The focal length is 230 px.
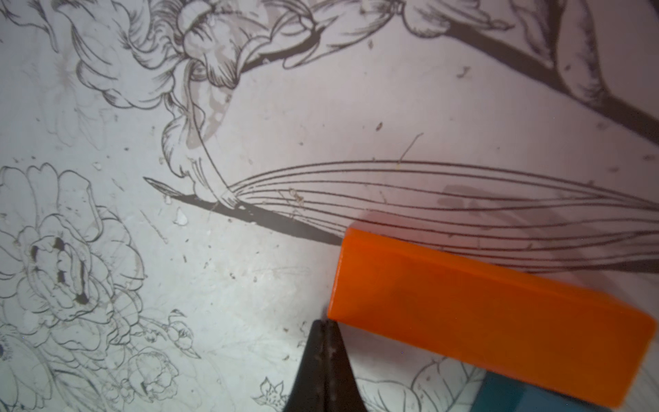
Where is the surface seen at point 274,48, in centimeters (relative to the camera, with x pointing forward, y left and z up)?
(8.8, 1.9, 5.5)

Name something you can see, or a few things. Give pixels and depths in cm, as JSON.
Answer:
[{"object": "orange bar", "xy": [481, 320], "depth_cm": 7.3}]

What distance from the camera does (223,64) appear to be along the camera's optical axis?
0.302 ft

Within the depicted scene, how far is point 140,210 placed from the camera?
108mm

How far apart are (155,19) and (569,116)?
6.13 inches

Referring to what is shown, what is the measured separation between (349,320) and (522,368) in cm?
5.5

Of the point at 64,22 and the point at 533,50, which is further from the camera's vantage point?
the point at 64,22

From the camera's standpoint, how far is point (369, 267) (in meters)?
0.08

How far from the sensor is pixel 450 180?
0.08m

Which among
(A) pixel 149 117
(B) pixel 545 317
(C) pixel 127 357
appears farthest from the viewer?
(C) pixel 127 357

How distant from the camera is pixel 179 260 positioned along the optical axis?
4.22 inches

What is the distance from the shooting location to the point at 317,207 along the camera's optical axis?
0.09 m

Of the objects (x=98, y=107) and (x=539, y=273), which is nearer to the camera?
(x=539, y=273)

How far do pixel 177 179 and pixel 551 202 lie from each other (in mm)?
143

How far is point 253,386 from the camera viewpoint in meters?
0.11

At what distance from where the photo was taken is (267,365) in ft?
0.35

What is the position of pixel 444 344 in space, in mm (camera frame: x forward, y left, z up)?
(75, -39, -43)

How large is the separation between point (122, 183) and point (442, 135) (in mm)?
139
